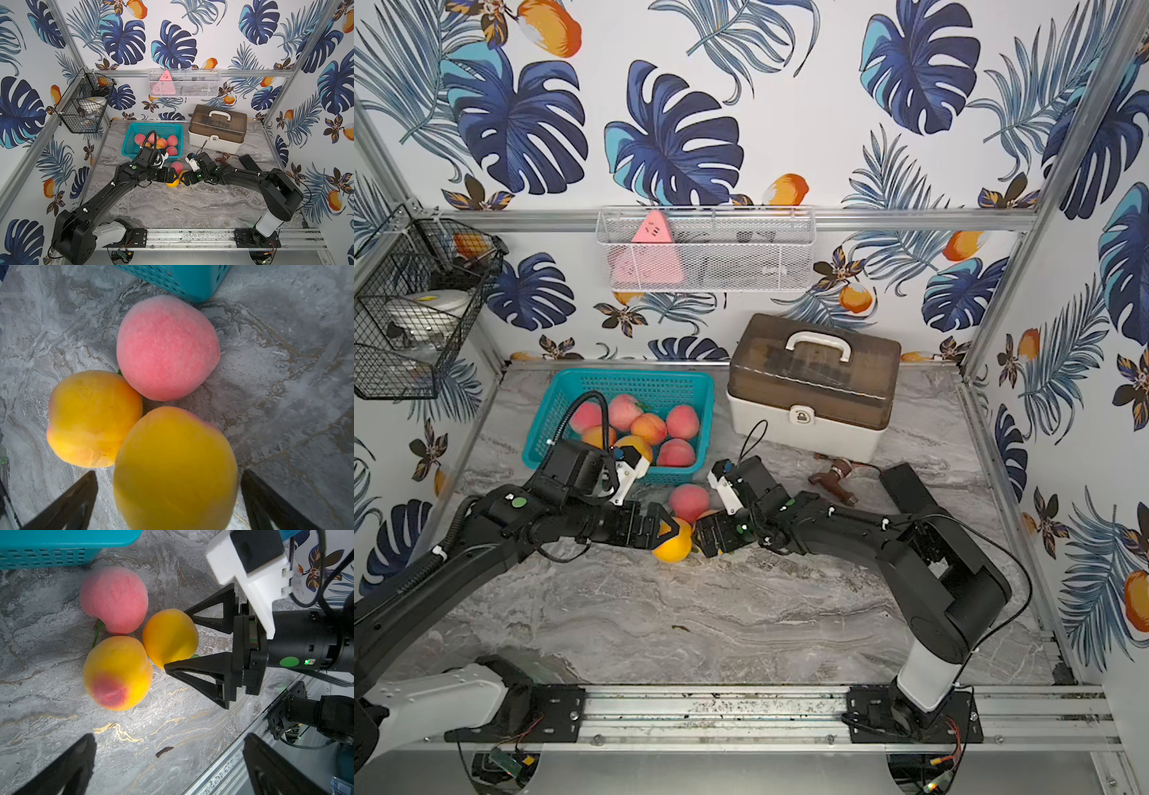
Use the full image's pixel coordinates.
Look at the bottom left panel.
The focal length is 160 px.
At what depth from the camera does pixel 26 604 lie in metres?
0.168

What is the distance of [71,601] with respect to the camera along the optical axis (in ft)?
0.625

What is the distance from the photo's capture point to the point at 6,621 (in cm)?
16.0

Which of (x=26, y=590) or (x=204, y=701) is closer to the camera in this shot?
(x=26, y=590)

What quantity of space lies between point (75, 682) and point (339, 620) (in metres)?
0.293

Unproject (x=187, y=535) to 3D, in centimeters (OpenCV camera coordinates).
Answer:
(1.9, -22.3, 27.9)

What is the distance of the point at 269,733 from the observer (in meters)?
0.410

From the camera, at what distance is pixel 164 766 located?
262 millimetres

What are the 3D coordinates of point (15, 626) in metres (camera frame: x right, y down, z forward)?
(-0.180, -0.038, 0.164)

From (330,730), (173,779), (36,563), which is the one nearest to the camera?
(36,563)

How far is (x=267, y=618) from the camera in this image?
141mm

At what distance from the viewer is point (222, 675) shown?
6.21 inches

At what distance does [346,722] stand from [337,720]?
1.2 cm

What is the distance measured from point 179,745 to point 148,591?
24.9cm

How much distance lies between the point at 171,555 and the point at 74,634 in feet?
0.654

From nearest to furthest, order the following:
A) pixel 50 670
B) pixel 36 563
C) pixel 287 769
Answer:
1. pixel 287 769
2. pixel 36 563
3. pixel 50 670

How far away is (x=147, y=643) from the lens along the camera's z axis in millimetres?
199

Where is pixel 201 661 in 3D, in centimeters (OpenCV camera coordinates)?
(2.4, -0.2, 16.0)

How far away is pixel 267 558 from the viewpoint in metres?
0.116

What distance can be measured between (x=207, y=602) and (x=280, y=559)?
0.388 ft

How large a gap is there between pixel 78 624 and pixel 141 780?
0.763ft

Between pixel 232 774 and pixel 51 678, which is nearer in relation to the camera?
pixel 51 678

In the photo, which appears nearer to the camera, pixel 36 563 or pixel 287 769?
pixel 287 769
